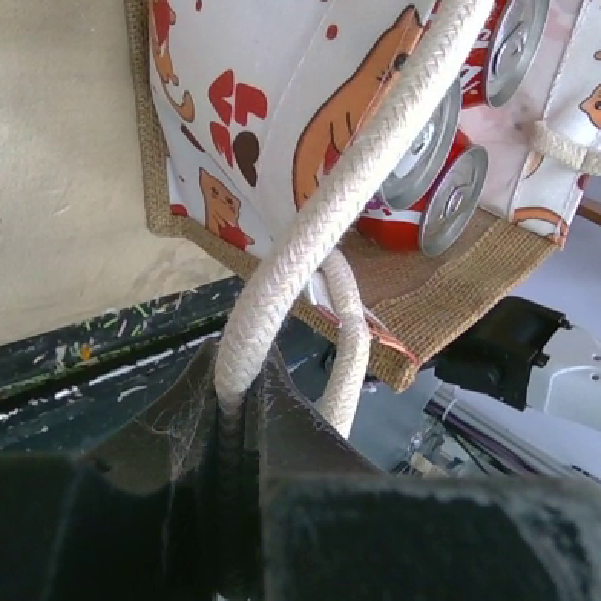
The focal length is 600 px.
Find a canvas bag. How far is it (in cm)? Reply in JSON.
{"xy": [258, 43], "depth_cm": 16.4}
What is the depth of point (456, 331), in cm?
23.3
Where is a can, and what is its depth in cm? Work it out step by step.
Position in the image: (425, 158)
Edge pixels: (391, 206), (461, 107)
Size in pixels = sqrt((461 - 391)^2 + (206 - 107)^2) = 121 px
Actual size ≈ 4.7 cm
Distance = focal length * actual size / size in pixels = 600 * 4.7 / 121 = 23.3 cm
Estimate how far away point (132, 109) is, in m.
0.260
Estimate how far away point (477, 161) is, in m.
0.268
